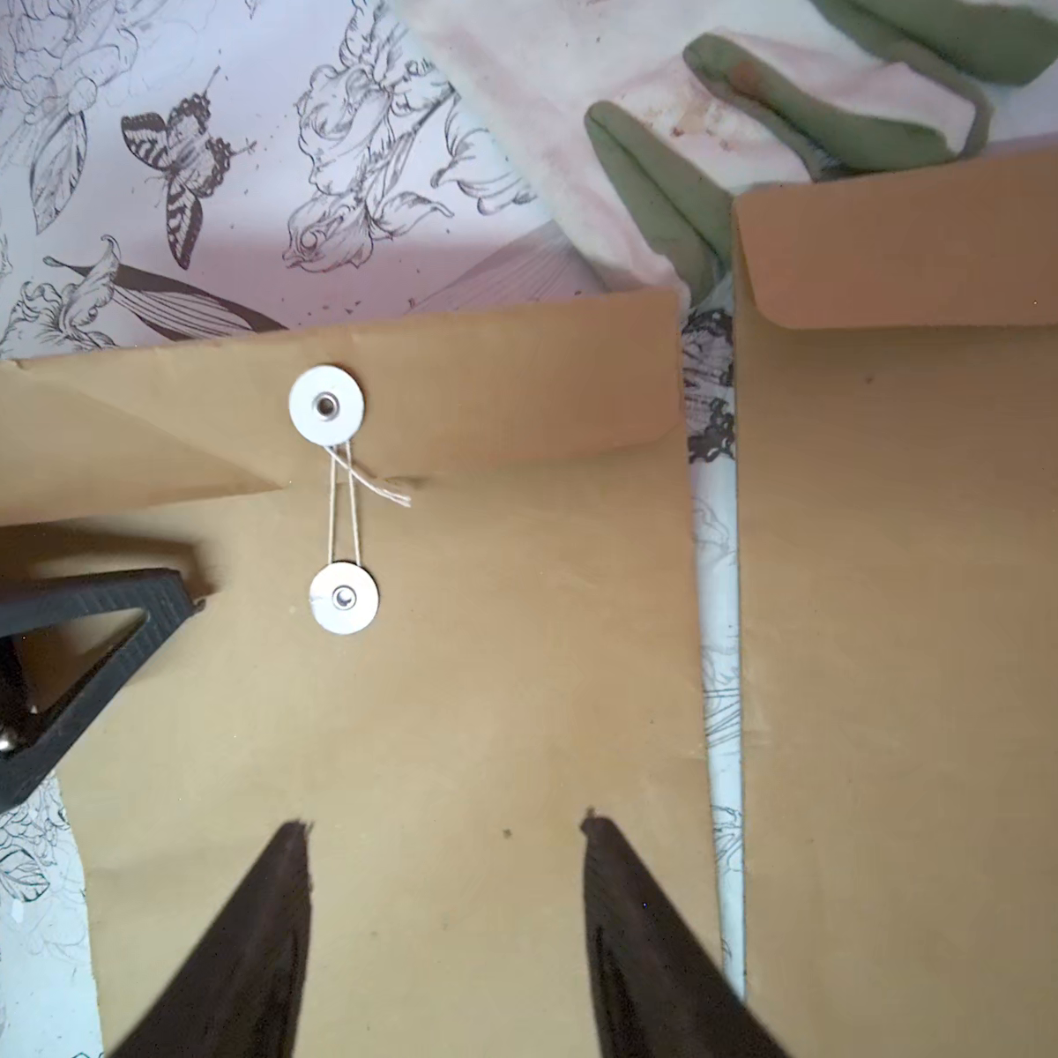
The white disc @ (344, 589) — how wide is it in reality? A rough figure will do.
1 inch

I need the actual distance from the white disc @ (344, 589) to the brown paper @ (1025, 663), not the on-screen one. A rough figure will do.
8 inches

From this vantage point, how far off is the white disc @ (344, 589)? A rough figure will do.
8 inches

